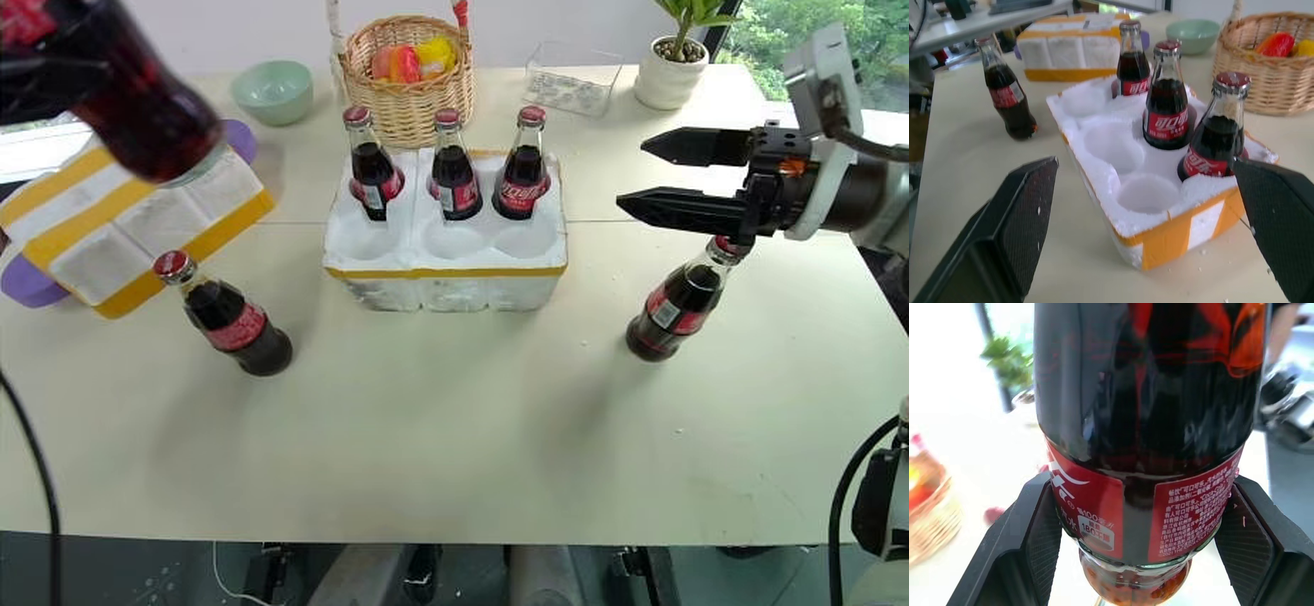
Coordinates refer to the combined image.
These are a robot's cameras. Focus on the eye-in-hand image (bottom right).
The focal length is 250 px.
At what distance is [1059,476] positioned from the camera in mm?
63

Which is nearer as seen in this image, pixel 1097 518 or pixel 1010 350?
pixel 1097 518

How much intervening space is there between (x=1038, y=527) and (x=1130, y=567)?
1.07 inches

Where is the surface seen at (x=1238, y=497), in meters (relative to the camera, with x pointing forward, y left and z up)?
(0.071, -0.036, -0.012)

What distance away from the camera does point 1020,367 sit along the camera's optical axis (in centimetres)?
66.8

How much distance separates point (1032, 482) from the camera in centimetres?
7.8

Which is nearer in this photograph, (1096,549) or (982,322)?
(1096,549)

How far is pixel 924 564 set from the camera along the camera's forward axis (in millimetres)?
397

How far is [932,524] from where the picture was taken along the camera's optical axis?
410mm

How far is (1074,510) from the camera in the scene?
65mm

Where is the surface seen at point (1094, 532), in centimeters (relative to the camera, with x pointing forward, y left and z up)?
(6.5, 0.4, -2.0)

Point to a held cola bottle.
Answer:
(1149, 430)

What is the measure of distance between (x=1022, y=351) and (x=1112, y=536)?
0.729m

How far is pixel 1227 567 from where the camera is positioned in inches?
3.03

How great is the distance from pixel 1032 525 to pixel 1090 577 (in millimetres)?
41

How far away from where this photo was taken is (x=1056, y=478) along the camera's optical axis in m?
0.065

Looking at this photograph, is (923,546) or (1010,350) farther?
(1010,350)
